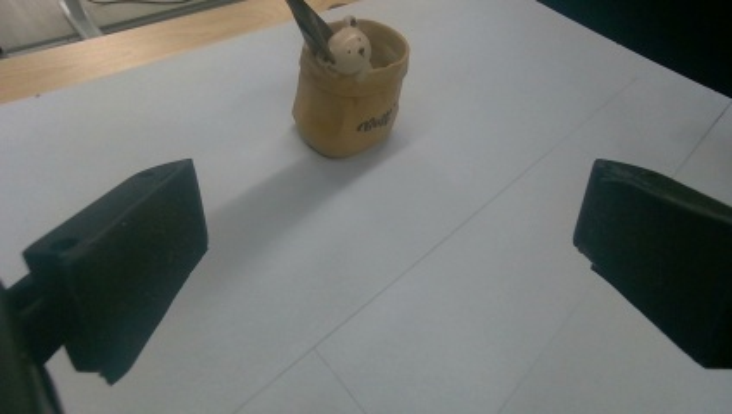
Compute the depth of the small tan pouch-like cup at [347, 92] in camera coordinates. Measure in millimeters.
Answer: 250 mm, roughly.
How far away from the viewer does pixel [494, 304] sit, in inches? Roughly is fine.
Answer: It's roughly 10 in from the lens.
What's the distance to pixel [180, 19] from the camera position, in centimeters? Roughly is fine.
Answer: 43 cm, roughly.
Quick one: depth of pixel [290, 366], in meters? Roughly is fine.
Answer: Around 0.20 m.
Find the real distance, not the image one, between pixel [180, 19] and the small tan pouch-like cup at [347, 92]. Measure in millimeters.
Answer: Approximately 300 mm.
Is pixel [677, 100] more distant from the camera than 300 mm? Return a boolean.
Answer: true
